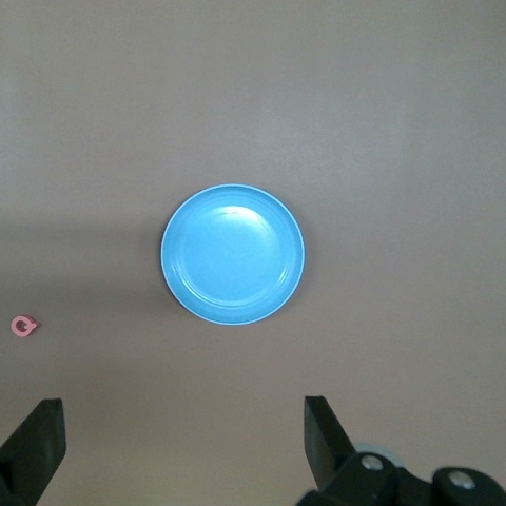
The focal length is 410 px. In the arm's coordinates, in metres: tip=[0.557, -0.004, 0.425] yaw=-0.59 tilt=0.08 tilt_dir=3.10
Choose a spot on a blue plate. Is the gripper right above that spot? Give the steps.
Blue plate: pixel (232, 250)
Where the gripper would land: (221, 250)
Offset right in the picture: about 0.016 m
Offset up in the picture: about 0.000 m
Picture right, in the arm's axes = (cos(yaw), sin(yaw)) = (cos(-0.59), sin(-0.59)) = (0.831, -0.556)
Picture up, in the arm's axes = (-sin(yaw), cos(yaw)) = (0.556, 0.831)
Move = offset right * picture right + offset up * picture up = 0.016 * (0.831, -0.556) + 0.000 * (0.556, 0.831) = (0.013, -0.009) m
New position = tip + move = (0.557, -0.004) + (0.013, -0.009) = (0.570, -0.013) m
Distance to move = sqrt(0.013^2 + (-0.009)^2) = 0.016 m
Lined up (within 0.02 m)? 0.016 < 0.02, so yes
